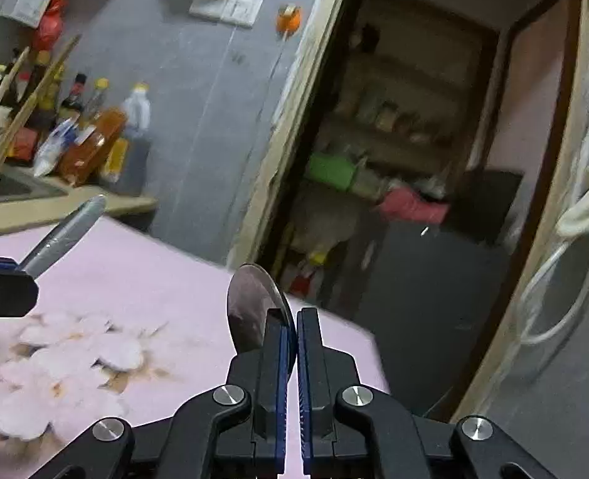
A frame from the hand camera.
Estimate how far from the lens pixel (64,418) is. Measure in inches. 7.5in
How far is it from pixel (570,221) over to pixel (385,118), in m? 1.473m
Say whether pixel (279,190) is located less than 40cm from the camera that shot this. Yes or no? no
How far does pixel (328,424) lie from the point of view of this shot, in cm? 7.6cm
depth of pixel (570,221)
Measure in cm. 69.2cm
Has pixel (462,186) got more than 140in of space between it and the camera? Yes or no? no
